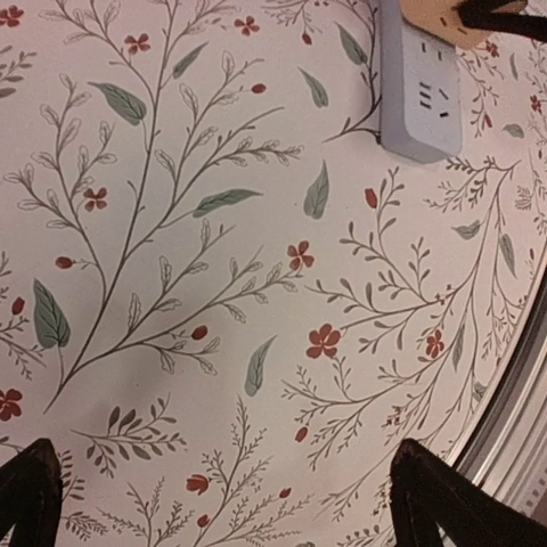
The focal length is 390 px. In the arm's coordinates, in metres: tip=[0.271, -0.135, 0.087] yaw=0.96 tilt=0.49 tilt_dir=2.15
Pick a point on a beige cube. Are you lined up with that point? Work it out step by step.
Beige cube: pixel (434, 16)
Spot straight below the gripper: (188, 381)
Gap right in the picture: about 0.121 m
Gap up in the picture: about 0.190 m
Picture right, in the arm's axes = (cos(yaw), sin(yaw)) = (cos(0.96), sin(0.96)) = (0.574, 0.819)
Picture up, in the arm's axes = (-sin(yaw), cos(yaw)) = (-0.819, 0.574)
Move = gap right * picture right + gap up * picture up = 0.121 * (0.574, 0.819) + 0.190 * (-0.819, 0.574) = (-0.086, 0.208) m
New position = tip + move = (0.271, -0.135) + (-0.086, 0.208) = (0.185, 0.073) m
Distance to move = sqrt((-0.086)^2 + 0.208^2) = 0.225 m
Lined up (within 0.02 m)? 0.225 >= 0.02, so no
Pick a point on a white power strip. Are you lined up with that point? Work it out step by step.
White power strip: pixel (418, 71)
Spot straight below the gripper: (188, 381)
Gap right in the picture: about 0.122 m
Gap up in the picture: about 0.166 m
Picture right, in the arm's axes = (cos(yaw), sin(yaw)) = (cos(0.96), sin(0.96)) = (0.574, 0.819)
Picture up, in the arm's axes = (-sin(yaw), cos(yaw)) = (-0.819, 0.574)
Move = gap right * picture right + gap up * picture up = 0.122 * (0.574, 0.819) + 0.166 * (-0.819, 0.574) = (-0.066, 0.195) m
New position = tip + move = (0.271, -0.135) + (-0.066, 0.195) = (0.205, 0.060) m
Distance to move = sqrt((-0.066)^2 + 0.195^2) = 0.206 m
Lined up (within 0.02 m)? 0.206 >= 0.02, so no
